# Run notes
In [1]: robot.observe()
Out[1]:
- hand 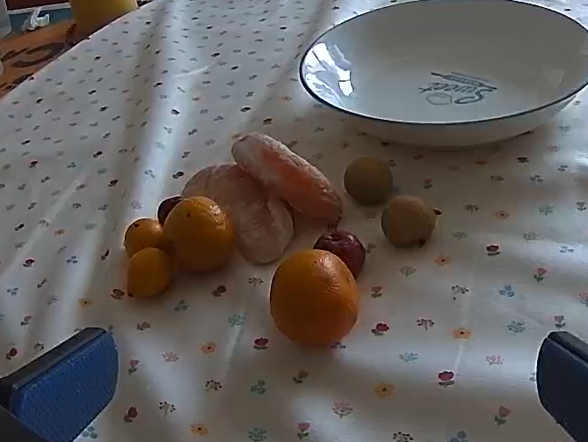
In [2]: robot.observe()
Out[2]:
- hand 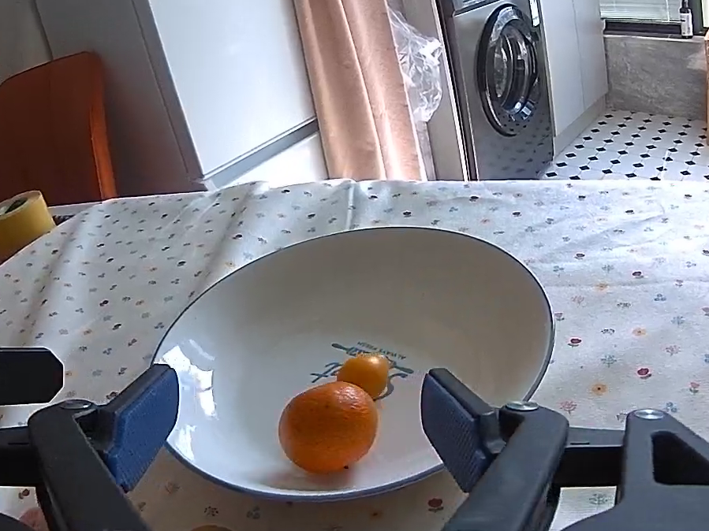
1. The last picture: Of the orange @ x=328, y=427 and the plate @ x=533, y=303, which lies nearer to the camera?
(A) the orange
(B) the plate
(A)
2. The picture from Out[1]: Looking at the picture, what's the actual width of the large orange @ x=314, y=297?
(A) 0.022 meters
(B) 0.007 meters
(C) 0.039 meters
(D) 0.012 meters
(C)
